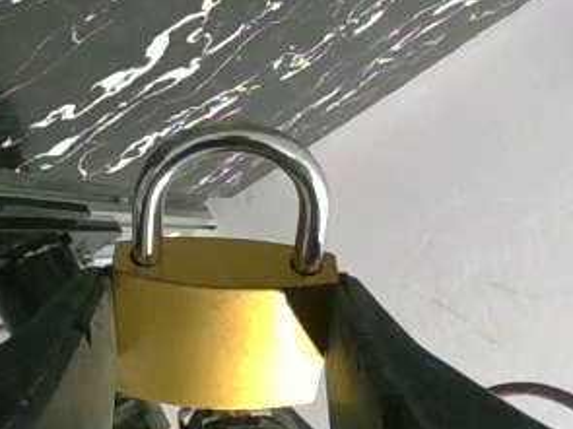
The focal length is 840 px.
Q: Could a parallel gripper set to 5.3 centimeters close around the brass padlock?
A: Yes.
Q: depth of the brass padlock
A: 14 centimeters.
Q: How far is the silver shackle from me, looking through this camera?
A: 13 centimeters.
